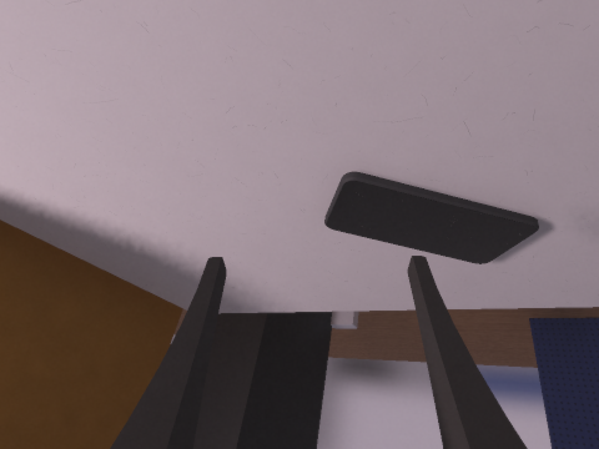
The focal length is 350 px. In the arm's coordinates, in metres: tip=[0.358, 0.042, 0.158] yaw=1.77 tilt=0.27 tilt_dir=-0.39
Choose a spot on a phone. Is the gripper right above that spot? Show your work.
Phone: at (424, 218)
Going straight down, the gripper lands at: (343, 107)
Gap right in the image ≈ 0.069 m
Gap up in the image ≈ -0.091 m
Image right, in the arm's axes = (cos(yaw), sin(yaw)) = (cos(1.77), sin(1.77)) = (-0.198, 0.980)
Image up, in the arm's axes = (-sin(yaw), cos(yaw)) = (-0.980, -0.198)
Move = gap right * image right + gap up * image up = 0.069 * (-0.198, 0.980) + (-0.091) * (-0.980, -0.198) = (0.076, 0.086) m
New position = tip + move = (0.358, 0.042) + (0.076, 0.086) = (0.434, 0.128) m
Distance to move = sqrt(0.076^2 + 0.086^2) = 0.115 m
Lined up (within 0.02 m)? 0.115 >= 0.02, so no
